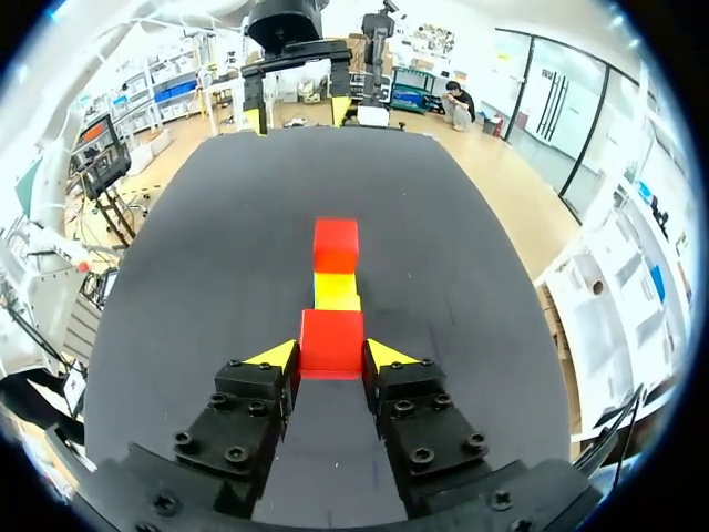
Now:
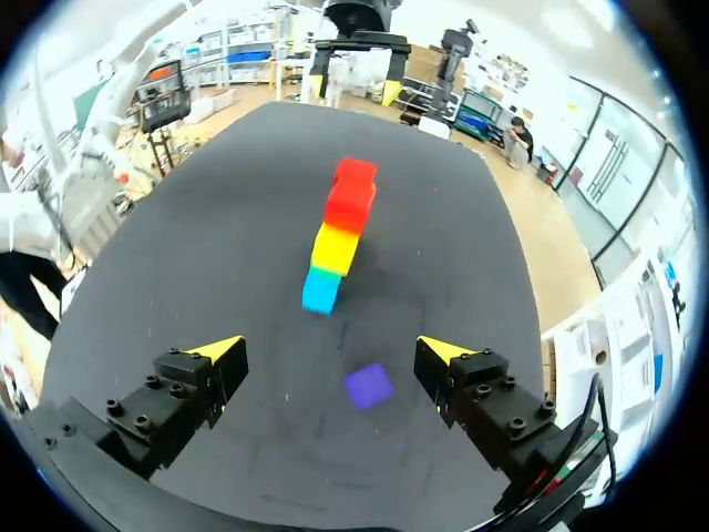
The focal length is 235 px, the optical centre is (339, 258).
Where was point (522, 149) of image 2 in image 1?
[463, 110]
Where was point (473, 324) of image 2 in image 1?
[477, 321]
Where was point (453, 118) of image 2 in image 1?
[388, 99]
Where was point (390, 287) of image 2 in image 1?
[390, 315]
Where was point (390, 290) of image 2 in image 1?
[391, 318]
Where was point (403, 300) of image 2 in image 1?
[407, 324]
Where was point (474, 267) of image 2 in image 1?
[462, 262]
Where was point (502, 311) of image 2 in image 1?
[500, 297]
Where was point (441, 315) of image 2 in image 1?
[446, 324]
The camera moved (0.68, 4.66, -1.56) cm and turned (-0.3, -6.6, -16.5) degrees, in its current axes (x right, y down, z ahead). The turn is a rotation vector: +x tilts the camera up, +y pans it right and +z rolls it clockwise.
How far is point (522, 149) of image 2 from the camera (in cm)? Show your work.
Match in image 1: (463, 110)
Lens distortion: too large to triangulate
Depth by eye ≈ 241.0 cm
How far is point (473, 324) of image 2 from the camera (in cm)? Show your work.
Match in image 1: (477, 321)
Lens distortion: too large to triangulate
Depth by eye ≈ 24.3 cm
